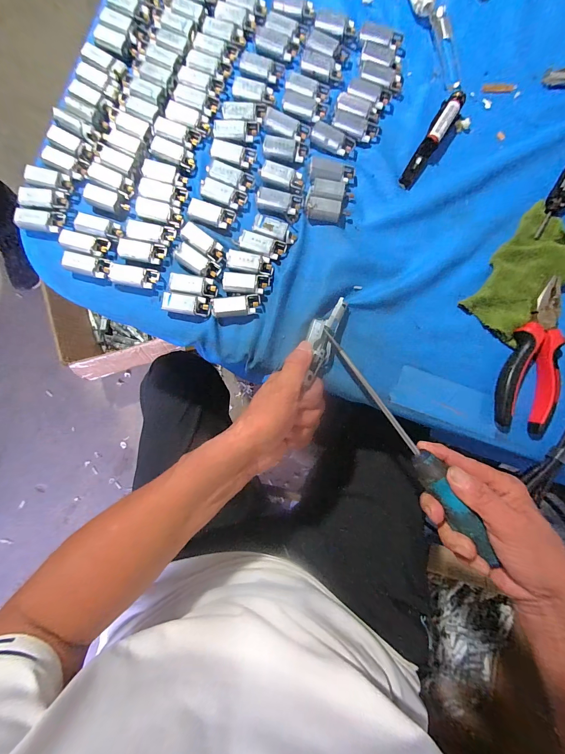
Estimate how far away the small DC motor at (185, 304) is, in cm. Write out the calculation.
Endpoints: (161, 302), (210, 308)
True size: about 4.9 cm
Size in pixels = sqrt((210 - 161)^2 + (308 - 302)^2) = 49 px
Focal length: about 310 px
Distance from the camera = focal length * true size / size in pixels = 310 * 4.9 / 49 = 31.0 cm
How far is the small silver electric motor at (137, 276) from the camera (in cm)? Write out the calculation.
Endpoints: (108, 273), (158, 281)
True size: about 5.2 cm
Size in pixels = sqrt((158 - 108)^2 + (281 - 273)^2) = 51 px
Distance from the camera = focal length * true size / size in pixels = 310 * 5.2 / 51 = 31.6 cm
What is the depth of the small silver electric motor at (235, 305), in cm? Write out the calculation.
Endpoints: (211, 308), (259, 304)
True size: about 4.9 cm
Size in pixels = sqrt((259 - 211)^2 + (308 - 304)^2) = 48 px
Distance from the camera = focal length * true size / size in pixels = 310 * 4.9 / 48 = 31.6 cm
